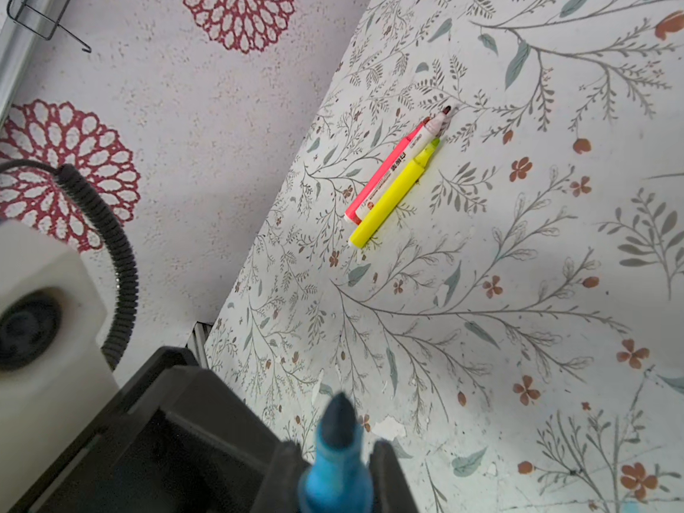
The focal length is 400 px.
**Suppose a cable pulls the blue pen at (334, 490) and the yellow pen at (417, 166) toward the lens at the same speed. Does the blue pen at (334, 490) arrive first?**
yes

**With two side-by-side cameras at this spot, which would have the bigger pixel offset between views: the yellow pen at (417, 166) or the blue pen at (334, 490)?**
the blue pen

